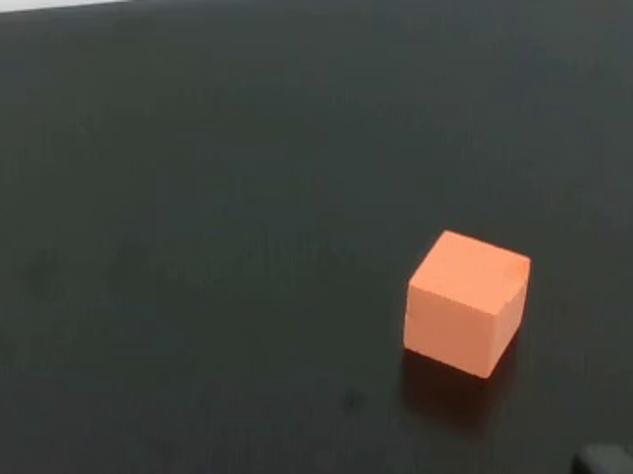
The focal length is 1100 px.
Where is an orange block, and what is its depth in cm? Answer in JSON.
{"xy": [467, 304], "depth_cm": 42.2}
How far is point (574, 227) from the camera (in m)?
0.502
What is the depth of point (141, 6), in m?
0.687
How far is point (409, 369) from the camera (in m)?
0.443
